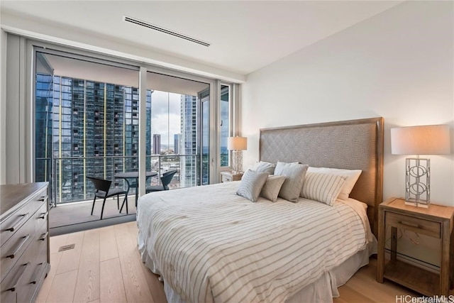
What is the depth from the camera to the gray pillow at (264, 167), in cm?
283.8
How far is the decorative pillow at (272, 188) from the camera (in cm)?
227.7
